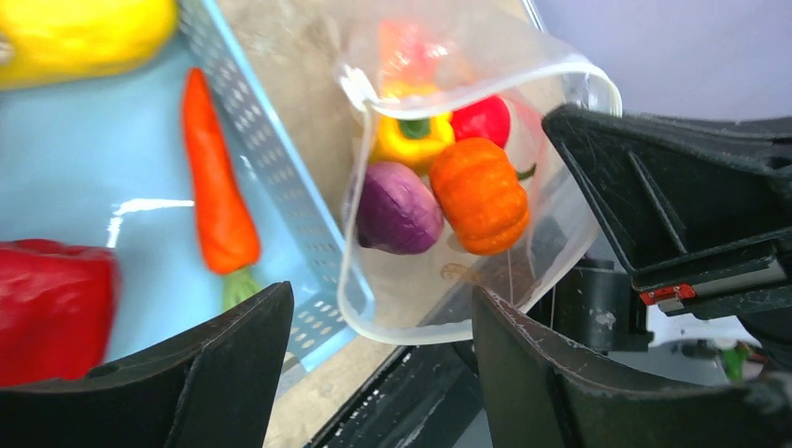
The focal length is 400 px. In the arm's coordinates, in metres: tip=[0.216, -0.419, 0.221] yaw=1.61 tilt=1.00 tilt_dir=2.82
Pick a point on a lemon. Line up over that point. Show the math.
Lemon: pixel (75, 39)
Where the gripper would land: (267, 270)
Error right in the image: about -0.121 m
Error up in the image: about 0.132 m
Image right, in the arm's axes = (cos(yaw), sin(yaw)) = (cos(1.61), sin(1.61)) = (-0.039, 0.999)
Image up, in the arm's axes = (-sin(yaw), cos(yaw)) = (-0.999, -0.039)
Move = error right * image right + error up * image up = -0.121 * (-0.039, 0.999) + 0.132 * (-0.999, -0.039) = (-0.127, -0.126) m
Goal = tip + move = (0.216, -0.419) + (-0.127, -0.126) = (0.089, -0.545) m
Length of the move = sqrt((-0.127)^2 + (-0.126)^2) = 0.179 m
Lined up before the move (within 0.02 m)? 0.179 >= 0.02, so no
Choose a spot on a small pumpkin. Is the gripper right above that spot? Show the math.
Small pumpkin: pixel (479, 193)
Where the gripper would land: (267, 270)
Error right in the image: about 0.106 m
Error up in the image: about 0.055 m
Image right, in the arm's axes = (cos(yaw), sin(yaw)) = (cos(1.61), sin(1.61)) = (-0.039, 0.999)
Image up, in the arm's axes = (-sin(yaw), cos(yaw)) = (-0.999, -0.039)
Move = error right * image right + error up * image up = 0.106 * (-0.039, 0.999) + 0.055 * (-0.999, -0.039) = (-0.059, 0.104) m
Goal = tip + move = (0.216, -0.419) + (-0.059, 0.104) = (0.157, -0.315) m
Length of the move = sqrt((-0.059)^2 + 0.104^2) = 0.120 m
Lined up (within 0.02 m)? 0.120 >= 0.02, so no
